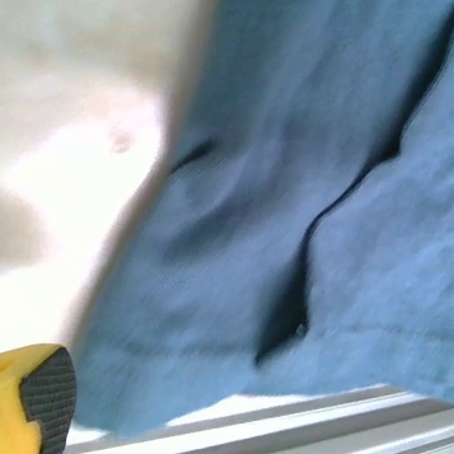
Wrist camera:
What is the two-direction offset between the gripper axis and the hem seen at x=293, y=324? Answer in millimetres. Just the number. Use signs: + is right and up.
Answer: 5, -28
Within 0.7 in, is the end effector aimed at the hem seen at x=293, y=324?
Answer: no
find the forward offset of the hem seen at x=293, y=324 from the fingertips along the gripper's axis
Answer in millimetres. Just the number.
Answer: 45
